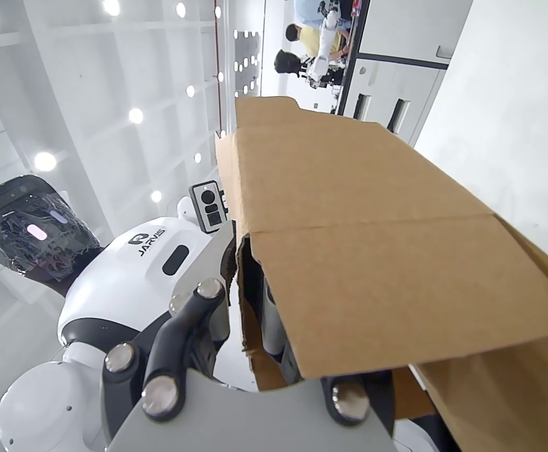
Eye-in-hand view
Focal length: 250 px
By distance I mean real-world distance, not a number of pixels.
measured distance pixel (279, 256) to pixel (168, 163) ... 5.40 meters
pixel (168, 163) depth from viewpoint ... 4.89 meters
viewer distance to pixel (151, 14) ... 4.05 meters
closer: pixel (207, 122) or pixel (50, 41) ... pixel (50, 41)
